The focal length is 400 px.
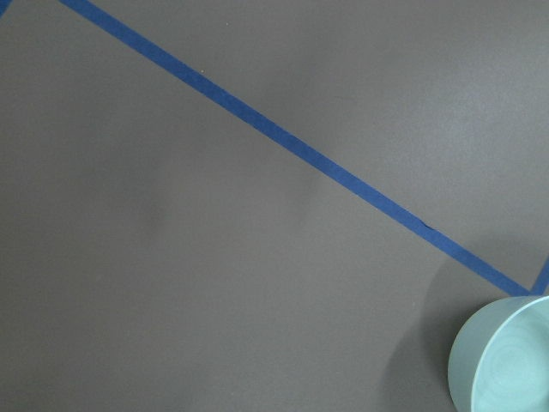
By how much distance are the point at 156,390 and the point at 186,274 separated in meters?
0.074

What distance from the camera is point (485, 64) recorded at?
0.274 m

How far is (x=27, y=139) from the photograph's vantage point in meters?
0.239

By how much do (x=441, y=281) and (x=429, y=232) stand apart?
34mm

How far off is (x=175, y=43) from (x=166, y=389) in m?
0.216

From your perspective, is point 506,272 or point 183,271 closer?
point 183,271

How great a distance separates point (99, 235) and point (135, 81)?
0.098 metres

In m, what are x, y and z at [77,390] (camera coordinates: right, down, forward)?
(-0.120, 0.111, 0.242)

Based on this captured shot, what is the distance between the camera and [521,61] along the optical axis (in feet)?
0.911

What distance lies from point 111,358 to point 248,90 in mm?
187

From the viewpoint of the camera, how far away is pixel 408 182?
268 mm

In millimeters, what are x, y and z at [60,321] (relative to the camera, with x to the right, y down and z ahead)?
(-130, 69, 241)

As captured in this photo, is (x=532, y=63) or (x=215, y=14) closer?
(x=215, y=14)

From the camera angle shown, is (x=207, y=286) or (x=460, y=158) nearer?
(x=207, y=286)

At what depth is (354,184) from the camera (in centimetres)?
26.3

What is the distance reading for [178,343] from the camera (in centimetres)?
24.9

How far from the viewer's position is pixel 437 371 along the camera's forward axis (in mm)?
269

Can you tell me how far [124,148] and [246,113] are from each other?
0.078m

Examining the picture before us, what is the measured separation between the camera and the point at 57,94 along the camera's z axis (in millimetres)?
241

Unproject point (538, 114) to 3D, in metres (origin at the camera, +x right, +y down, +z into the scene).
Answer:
(0.186, -0.066, 0.279)

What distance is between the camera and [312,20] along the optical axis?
26.0cm
